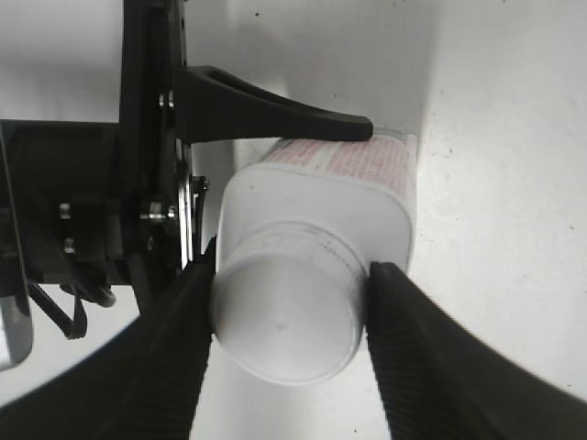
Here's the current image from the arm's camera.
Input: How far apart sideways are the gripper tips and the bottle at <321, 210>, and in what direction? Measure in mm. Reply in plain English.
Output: The arm's lateral step to align the jaws with the bottle at <321, 210> is 8 millimetres right.
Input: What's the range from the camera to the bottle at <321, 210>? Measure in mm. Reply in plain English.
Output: Measured from the camera, the bottle at <321, 210> is 115 millimetres away.
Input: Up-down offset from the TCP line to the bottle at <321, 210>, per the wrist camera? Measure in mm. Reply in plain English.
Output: In the tool frame, the up-or-down offset from the tool line to the bottle at <321, 210> is 24 millimetres up.
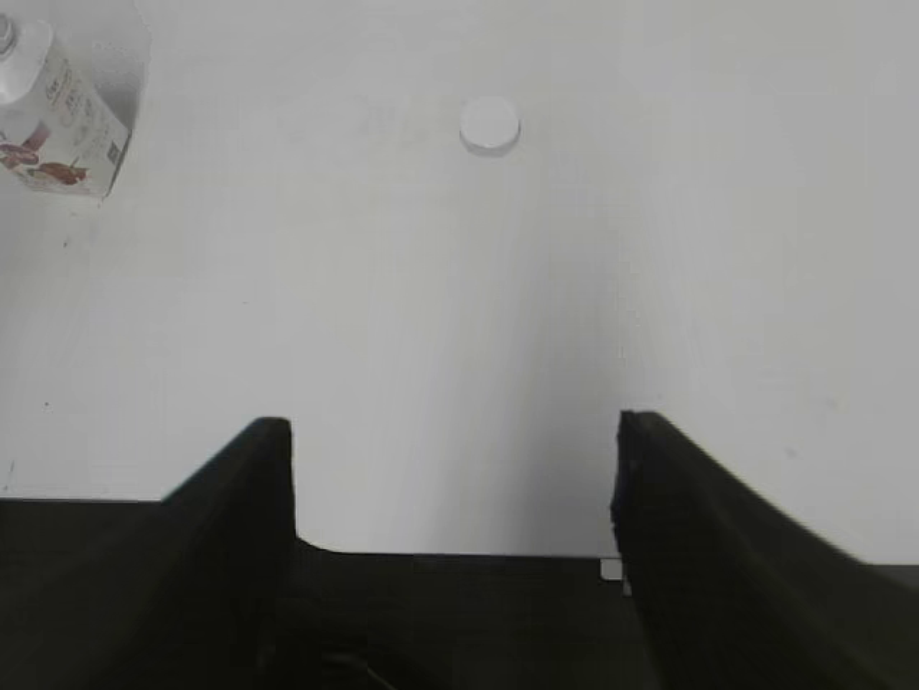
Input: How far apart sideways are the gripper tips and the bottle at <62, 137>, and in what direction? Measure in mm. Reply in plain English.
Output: The arm's lateral step to align the jaws with the bottle at <62, 137> is 217 millimetres left.
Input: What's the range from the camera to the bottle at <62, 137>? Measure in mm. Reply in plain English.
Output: Measured from the camera, the bottle at <62, 137> is 403 millimetres away.
